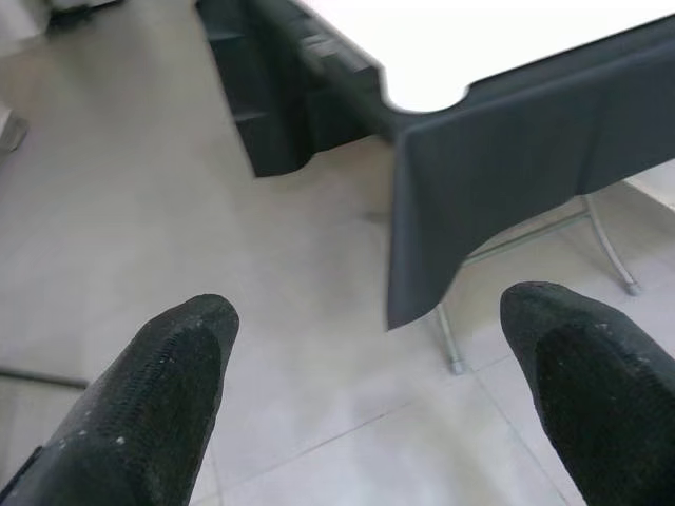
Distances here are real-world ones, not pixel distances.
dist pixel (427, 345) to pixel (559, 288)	91.4 cm.
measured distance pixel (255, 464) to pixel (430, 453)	34.6 cm.
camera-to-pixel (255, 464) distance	86.7 cm.
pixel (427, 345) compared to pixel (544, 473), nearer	Pixel (544, 473).
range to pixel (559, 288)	9.6 cm.
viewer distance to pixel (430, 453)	82.6 cm.
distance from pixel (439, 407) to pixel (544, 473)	21.0 cm.
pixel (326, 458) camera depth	84.8 cm.
